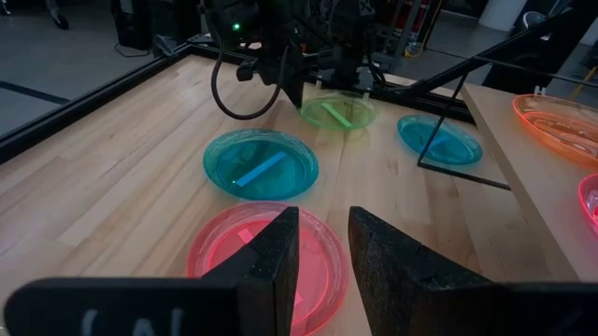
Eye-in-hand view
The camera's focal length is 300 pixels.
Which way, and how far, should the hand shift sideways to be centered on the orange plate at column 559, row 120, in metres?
Right: 0.278 m

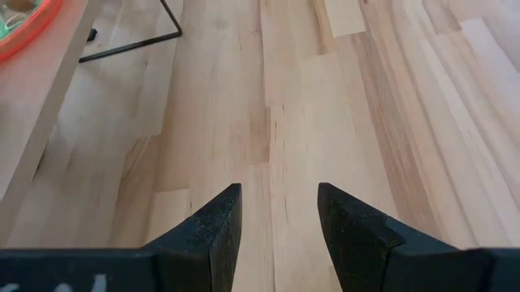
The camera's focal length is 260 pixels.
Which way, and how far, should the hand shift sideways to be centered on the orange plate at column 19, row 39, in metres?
Left: 0.212 m

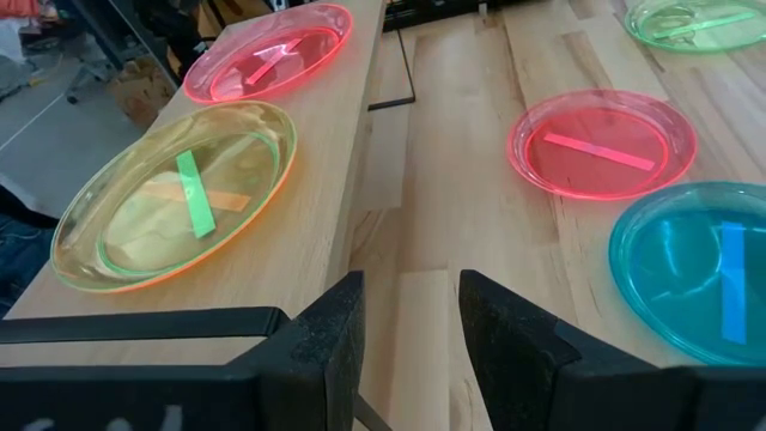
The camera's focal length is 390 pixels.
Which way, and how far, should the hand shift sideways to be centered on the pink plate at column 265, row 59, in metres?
Left: 0.117 m

